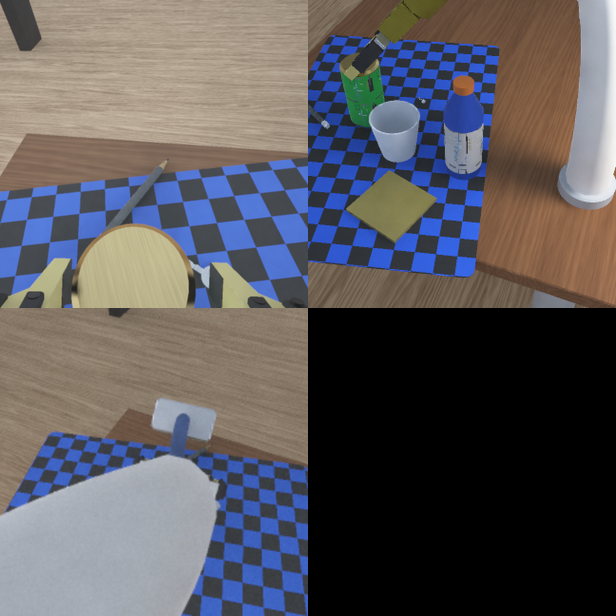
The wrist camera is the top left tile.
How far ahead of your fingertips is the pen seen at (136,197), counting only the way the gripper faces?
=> About 15.8 cm along the axis.
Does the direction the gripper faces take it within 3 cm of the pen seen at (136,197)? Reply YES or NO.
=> YES.
